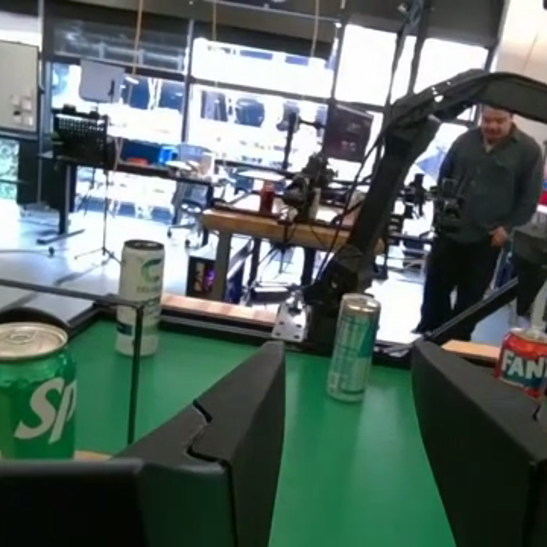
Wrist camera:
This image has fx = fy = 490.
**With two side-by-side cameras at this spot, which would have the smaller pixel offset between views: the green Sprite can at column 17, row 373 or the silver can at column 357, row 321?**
the silver can

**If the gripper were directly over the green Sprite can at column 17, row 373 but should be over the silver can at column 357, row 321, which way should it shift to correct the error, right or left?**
right

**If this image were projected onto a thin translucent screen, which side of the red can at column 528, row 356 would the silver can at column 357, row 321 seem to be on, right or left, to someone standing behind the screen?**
right

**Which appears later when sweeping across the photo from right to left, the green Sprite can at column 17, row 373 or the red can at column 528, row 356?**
the green Sprite can

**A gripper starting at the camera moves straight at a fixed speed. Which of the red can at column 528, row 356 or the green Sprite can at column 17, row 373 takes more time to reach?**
the red can

